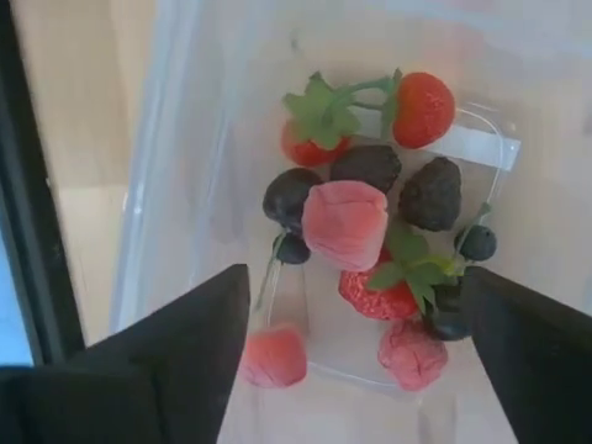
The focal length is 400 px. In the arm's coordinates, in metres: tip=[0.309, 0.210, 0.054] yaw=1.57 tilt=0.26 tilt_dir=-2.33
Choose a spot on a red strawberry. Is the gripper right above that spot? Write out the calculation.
Red strawberry: pixel (426, 99)
Spot straight below the gripper: (371, 264)
Offset right in the image ≈ 0.016 m
Offset up in the image ≈ 0.054 m
Image right, in the arm's axes = (cos(yaw), sin(yaw)) = (cos(1.57), sin(1.57)) = (0.001, 1.000)
Image up, in the arm's axes = (-sin(yaw), cos(yaw)) = (-1.000, 0.001)
Move = offset right × image right + offset up × image up = 0.016 × (0.001, 1.000) + 0.054 × (-1.000, 0.001) = (-0.054, 0.016) m
Goal = tip + move = (0.309, 0.210) + (-0.054, 0.016) = (0.255, 0.226) m
Distance to move = √((-0.054)² + 0.016²) = 0.056 m
Lined up (within 0.02 m)? 0.056 ≥ 0.02, so no
